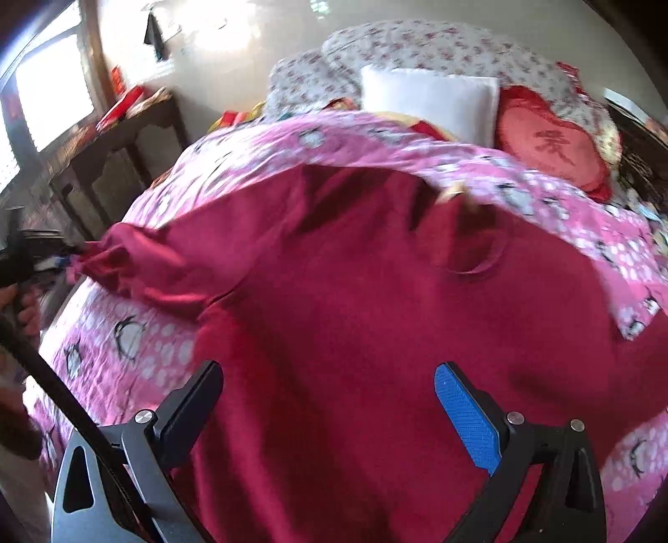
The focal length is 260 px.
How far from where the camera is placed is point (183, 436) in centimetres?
6.7

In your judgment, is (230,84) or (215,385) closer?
(215,385)

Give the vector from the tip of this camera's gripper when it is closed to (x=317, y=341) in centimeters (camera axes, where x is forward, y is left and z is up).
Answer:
(5.2, 1.0, -0.2)

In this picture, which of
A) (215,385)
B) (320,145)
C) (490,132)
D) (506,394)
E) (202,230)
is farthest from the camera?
(490,132)

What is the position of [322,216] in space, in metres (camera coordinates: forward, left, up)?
(0.223, 0.006, 0.064)

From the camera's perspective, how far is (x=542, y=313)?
141 millimetres

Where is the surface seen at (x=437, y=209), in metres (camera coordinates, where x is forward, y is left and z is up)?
(0.200, -0.093, 0.067)

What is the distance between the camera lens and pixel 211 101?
113.3cm

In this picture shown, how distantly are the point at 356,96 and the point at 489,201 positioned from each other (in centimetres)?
66.7

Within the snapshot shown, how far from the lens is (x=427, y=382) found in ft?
0.484

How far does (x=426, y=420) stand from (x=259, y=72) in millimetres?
1490

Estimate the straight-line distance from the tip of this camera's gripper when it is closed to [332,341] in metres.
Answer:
0.050

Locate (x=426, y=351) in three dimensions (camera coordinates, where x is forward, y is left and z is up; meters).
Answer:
(0.157, -0.064, -0.042)

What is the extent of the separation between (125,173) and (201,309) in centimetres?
244.7

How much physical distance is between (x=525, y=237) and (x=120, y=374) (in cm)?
41.5

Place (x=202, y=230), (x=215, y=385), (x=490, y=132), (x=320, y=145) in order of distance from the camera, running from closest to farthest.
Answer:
(x=215, y=385)
(x=202, y=230)
(x=320, y=145)
(x=490, y=132)

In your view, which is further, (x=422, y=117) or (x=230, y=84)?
(x=230, y=84)

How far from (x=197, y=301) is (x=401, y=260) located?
0.177 m

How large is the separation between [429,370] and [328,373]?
68 mm

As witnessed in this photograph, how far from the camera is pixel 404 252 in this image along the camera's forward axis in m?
0.196

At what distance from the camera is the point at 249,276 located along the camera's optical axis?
0.718 feet

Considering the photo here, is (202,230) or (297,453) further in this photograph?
(202,230)

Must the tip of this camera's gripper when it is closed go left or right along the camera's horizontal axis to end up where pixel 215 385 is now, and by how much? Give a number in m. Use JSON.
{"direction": "left", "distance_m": 0.051}

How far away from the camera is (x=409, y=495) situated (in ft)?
0.370

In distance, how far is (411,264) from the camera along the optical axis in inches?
7.41

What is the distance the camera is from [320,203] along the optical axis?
0.732 ft

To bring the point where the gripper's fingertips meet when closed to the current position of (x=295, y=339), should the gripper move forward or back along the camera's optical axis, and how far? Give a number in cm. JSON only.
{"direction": "forward", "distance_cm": 5.6}
